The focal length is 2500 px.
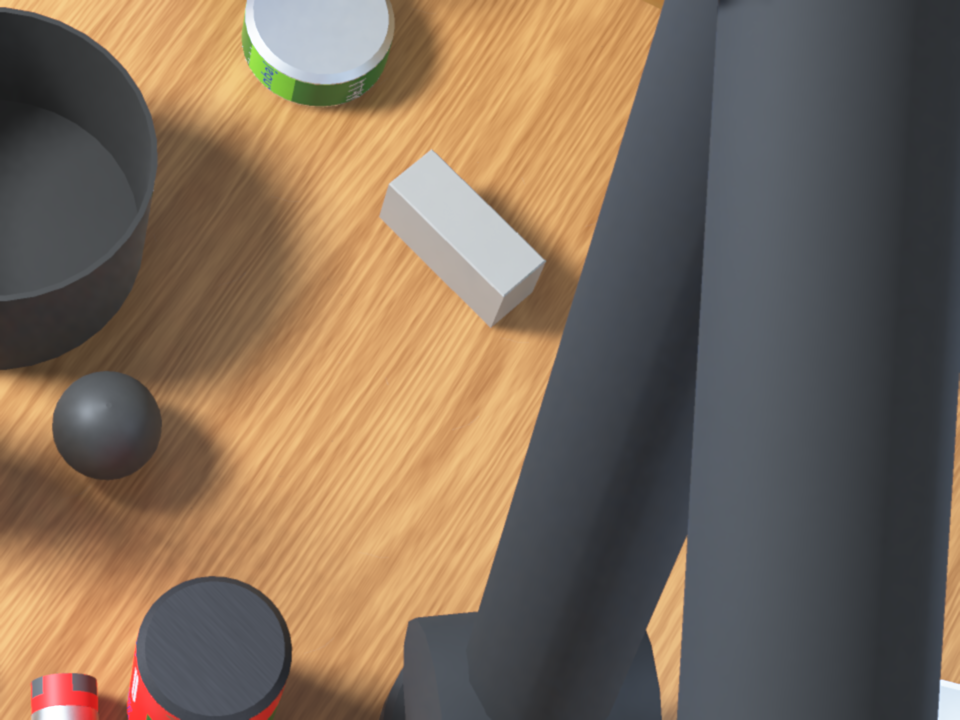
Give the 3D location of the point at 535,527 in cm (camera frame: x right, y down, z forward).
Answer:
(2.3, 6.9, 102.4)

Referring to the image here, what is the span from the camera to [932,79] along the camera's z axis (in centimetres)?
68.4

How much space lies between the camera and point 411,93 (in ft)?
4.735

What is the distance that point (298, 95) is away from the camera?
4.640 feet

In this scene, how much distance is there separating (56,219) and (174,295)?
0.253ft

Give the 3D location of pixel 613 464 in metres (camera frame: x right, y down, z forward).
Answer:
(0.051, 0.040, 0.951)

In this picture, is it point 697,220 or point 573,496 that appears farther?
point 573,496

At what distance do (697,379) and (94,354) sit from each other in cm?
68.2

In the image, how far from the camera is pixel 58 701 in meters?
1.237

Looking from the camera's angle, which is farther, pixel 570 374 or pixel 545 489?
pixel 545 489

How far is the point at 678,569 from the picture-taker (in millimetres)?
1355

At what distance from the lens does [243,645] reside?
1184 mm

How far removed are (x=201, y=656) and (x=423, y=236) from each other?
1.007ft

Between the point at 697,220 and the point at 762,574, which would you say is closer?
the point at 762,574

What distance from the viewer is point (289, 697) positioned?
1291 mm

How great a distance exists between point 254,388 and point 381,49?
210 mm

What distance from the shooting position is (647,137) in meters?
0.816
